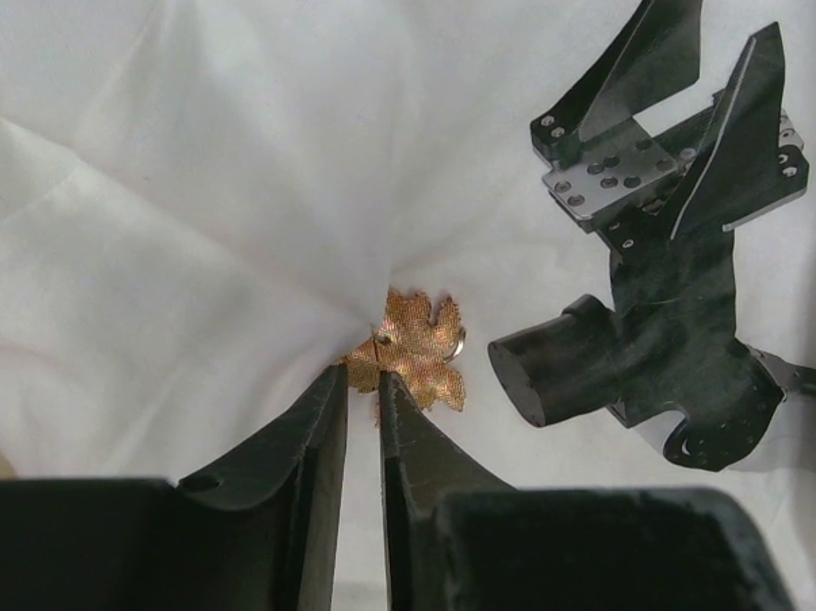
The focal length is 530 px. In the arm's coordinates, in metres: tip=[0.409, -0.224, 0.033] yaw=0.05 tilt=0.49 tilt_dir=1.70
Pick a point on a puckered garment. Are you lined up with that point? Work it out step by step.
Puckered garment: pixel (219, 152)
Going straight down, the gripper lands at: (363, 372)
Offset right in the picture ≈ -0.033 m
Offset up in the picture ≈ 0.062 m
Picture right, in the arm's axes = (cos(yaw), sin(yaw)) = (cos(0.05), sin(0.05)) = (0.999, 0.050)
Picture up, in the arm's axes = (-sin(yaw), cos(yaw)) = (-0.050, 0.999)
Move = offset right · picture right + offset up · picture up = -0.033 · (0.999, 0.050) + 0.062 · (-0.050, 0.999) = (-0.036, 0.060) m
New position = tip + move = (0.409, -0.224) + (-0.036, 0.060) = (0.373, -0.164) m
Distance to move = √((-0.036)² + 0.060²) = 0.070 m
Lined up (within 0.02 m)? 0.070 ≥ 0.02, so no
